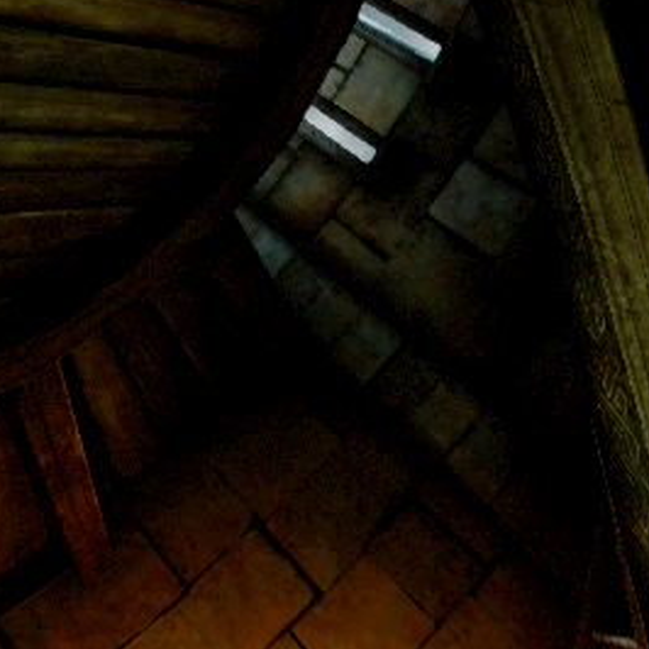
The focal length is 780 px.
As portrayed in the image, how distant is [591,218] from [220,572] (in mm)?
3647

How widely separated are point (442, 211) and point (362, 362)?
1.27 m

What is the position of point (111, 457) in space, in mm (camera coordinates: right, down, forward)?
(-1440, 867, 5237)

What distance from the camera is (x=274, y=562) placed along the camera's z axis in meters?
5.42

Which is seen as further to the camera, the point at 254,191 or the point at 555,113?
the point at 254,191

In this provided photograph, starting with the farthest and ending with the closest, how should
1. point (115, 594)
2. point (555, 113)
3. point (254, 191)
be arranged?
point (254, 191) → point (115, 594) → point (555, 113)

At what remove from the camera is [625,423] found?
9.04 ft

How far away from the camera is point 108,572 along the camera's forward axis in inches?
209

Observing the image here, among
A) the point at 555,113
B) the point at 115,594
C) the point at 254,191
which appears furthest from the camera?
the point at 254,191

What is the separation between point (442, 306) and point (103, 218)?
3.15 metres

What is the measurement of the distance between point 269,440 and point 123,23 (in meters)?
3.72

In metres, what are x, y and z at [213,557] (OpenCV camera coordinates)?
(-0.77, 1.54, 5.43)

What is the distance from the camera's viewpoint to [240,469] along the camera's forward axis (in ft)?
18.8

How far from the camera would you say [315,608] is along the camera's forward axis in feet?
17.3

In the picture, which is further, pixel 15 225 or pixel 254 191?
pixel 254 191

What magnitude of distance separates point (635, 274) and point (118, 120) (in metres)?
1.98

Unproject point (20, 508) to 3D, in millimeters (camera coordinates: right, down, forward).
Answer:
(-1875, 1111, 4796)

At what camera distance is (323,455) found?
18.7 ft

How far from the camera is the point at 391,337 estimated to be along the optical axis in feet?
18.8

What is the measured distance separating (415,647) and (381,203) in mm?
3055

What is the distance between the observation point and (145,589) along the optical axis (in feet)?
17.3

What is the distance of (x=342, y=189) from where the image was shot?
20.2ft
